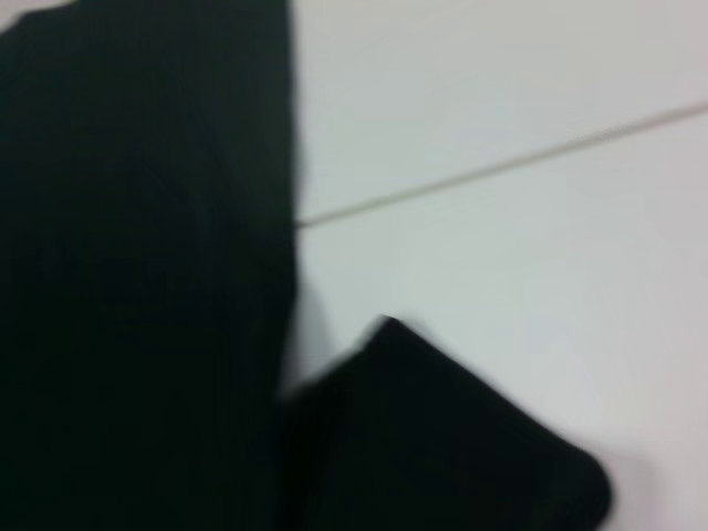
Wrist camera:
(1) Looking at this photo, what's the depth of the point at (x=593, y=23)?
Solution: 362mm
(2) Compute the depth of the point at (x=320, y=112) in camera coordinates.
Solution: 399mm
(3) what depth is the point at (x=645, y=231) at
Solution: 287mm
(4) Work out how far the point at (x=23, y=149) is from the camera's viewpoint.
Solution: 476mm
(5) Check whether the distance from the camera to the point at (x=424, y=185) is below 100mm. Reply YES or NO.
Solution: NO
